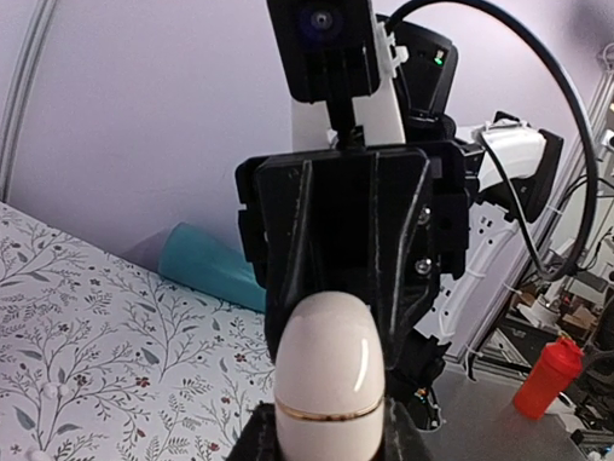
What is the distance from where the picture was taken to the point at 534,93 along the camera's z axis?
2.152 feet

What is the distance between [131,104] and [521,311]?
1.361 m

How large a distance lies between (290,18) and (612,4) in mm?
866

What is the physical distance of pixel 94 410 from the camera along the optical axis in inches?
14.55

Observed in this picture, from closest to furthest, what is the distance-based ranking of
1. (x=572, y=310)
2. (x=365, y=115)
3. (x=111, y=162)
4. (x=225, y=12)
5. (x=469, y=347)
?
(x=365, y=115) → (x=225, y=12) → (x=111, y=162) → (x=469, y=347) → (x=572, y=310)

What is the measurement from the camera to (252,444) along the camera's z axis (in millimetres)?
77

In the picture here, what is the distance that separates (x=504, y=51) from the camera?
630 mm

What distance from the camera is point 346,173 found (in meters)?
0.150

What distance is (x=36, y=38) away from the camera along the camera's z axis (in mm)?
573

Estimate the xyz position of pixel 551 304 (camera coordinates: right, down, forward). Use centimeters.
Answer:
(83.8, 26.3, 123.4)

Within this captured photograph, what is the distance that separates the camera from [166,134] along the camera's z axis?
66.1 centimetres

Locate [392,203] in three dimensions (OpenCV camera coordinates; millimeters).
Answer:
(28, -9, 134)

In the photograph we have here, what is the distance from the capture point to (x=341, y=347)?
2.87 inches

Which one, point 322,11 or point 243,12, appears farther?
point 243,12

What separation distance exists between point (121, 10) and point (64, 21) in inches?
4.60

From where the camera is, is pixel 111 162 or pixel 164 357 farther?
pixel 111 162

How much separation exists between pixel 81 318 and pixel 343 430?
0.525 meters

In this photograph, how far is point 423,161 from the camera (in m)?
0.145

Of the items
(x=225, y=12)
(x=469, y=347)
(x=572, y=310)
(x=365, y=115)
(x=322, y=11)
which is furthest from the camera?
(x=572, y=310)

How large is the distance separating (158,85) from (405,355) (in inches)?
22.45

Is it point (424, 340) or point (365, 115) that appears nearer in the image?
point (365, 115)

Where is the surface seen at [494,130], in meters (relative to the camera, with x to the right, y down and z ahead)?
(0.194, -0.103, 0.388)

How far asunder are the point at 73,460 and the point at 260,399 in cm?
25.6
